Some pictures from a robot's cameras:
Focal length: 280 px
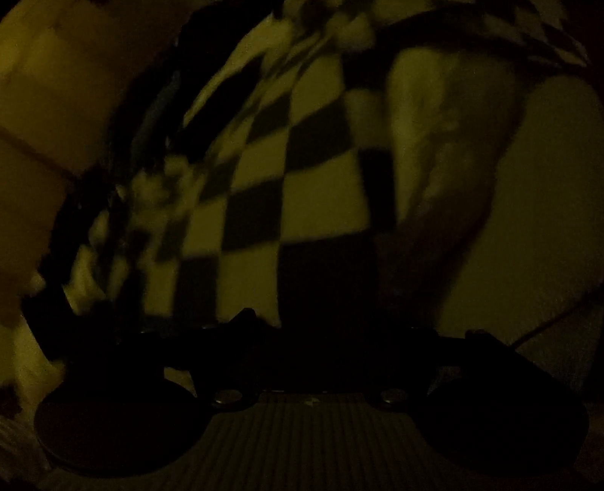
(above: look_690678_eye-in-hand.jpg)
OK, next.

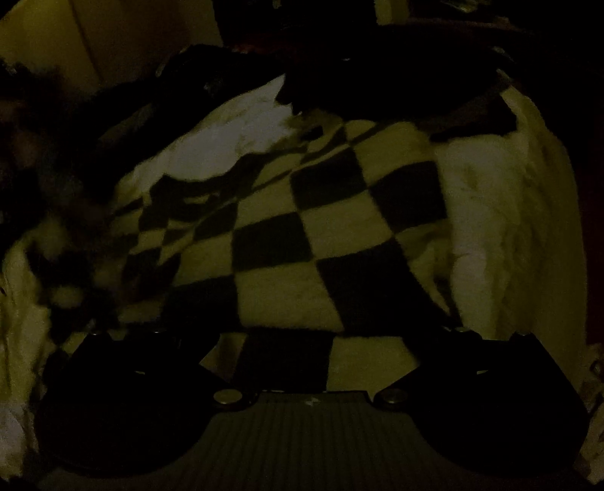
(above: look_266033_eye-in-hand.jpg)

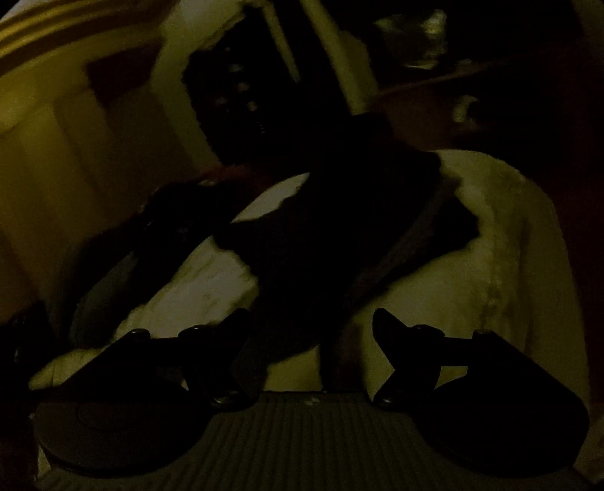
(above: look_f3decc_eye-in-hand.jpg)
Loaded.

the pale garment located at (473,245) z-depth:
9 in.
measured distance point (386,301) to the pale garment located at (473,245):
4 in.
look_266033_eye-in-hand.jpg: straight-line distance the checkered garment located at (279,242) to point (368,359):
3 in.
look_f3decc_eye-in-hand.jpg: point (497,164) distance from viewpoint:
14 in.
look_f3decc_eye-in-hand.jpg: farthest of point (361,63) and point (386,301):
Point (361,63).
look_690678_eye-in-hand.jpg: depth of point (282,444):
2 in.
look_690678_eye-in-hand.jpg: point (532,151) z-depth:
5 in.
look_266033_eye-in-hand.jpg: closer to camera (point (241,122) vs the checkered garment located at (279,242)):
The checkered garment located at (279,242).
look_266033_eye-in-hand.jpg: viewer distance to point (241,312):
6 in.
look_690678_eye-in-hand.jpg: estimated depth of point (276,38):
14 in.
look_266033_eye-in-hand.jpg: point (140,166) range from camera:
17 in.
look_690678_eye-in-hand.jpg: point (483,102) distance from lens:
5 in.
